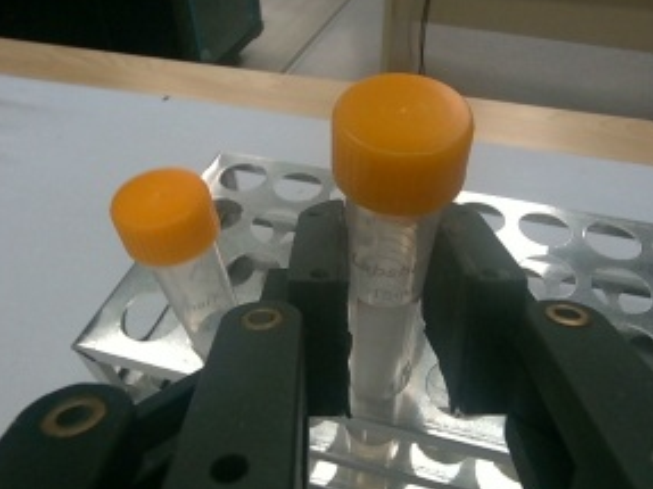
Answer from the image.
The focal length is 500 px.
Hey, could you tell me where the orange-capped tube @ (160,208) sits relative to the gripper camera? Give me x, y, z in centimeters, with the axes defined as x right, y down, z forward.
-3.9, -0.8, 10.1
